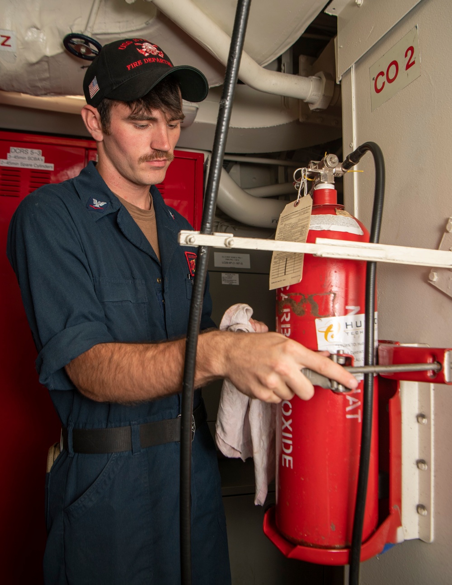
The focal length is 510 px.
1. What's the real length of the red fire extinguisher, longest dimension? Tell me briefly.
0.555 m, roughly.
2. Which is bigger, really: the paper inspection tag or the black valve handwheel? Tell me briefly.
Larger one: the paper inspection tag.
3. If I'm looking through this camera, how far away is the black baseball cap? Tell me briefly.
Somewhere near 1.017 m.
